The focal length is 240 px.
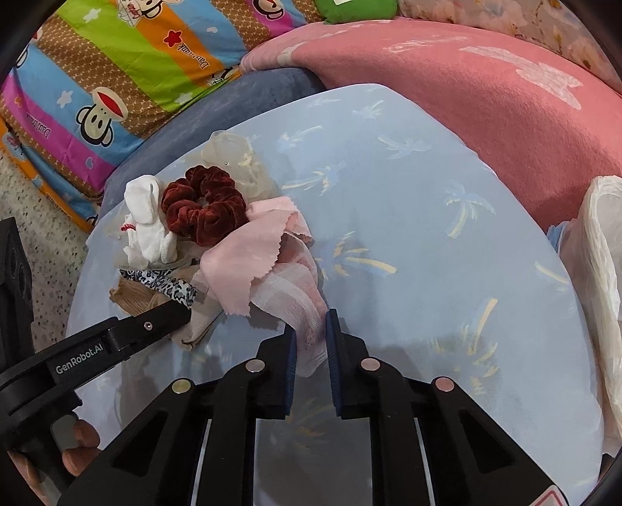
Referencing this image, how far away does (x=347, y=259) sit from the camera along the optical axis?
0.15 metres

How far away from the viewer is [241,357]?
13.7cm

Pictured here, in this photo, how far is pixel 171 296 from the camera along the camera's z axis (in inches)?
5.46

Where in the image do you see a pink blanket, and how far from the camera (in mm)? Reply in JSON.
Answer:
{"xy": [485, 97], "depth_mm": 188}

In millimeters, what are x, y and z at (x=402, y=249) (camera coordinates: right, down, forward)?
(55, -8, 140)

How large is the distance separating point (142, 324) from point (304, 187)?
0.521ft

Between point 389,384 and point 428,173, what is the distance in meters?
0.16

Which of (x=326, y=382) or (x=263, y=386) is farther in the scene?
(x=326, y=382)

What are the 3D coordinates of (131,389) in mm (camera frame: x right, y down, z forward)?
(-163, 115, 148)

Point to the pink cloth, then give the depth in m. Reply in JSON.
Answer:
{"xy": [248, 260], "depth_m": 0.129}

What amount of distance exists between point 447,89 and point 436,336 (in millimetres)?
327

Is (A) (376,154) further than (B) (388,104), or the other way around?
(B) (388,104)

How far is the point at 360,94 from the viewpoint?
27.1 cm

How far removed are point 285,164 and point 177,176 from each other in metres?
0.20

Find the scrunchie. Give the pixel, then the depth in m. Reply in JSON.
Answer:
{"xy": [205, 206], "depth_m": 0.157}

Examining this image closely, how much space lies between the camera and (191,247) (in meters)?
0.16

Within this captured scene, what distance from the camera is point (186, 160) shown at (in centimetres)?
33.2

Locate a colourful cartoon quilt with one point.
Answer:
(116, 58)

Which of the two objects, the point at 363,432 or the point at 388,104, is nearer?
the point at 363,432

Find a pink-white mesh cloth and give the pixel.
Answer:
(299, 299)

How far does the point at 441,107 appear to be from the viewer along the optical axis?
0.26 m

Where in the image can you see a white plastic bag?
(602, 272)

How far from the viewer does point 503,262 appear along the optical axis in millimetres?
113
